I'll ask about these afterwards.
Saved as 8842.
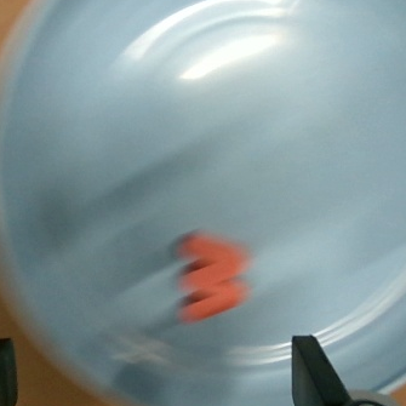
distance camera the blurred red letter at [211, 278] 18.4 centimetres
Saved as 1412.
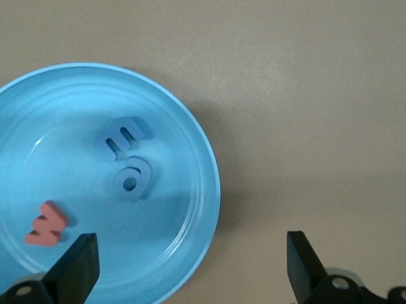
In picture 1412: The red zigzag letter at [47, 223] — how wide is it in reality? 2.3 centimetres
